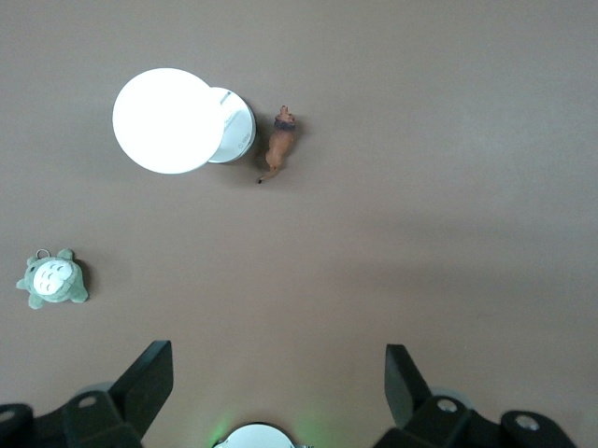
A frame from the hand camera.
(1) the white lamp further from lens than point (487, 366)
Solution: no
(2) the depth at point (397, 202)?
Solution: 24.7 inches
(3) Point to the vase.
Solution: not found
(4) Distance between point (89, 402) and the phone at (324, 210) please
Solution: not visible
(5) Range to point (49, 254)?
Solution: 25.7 inches
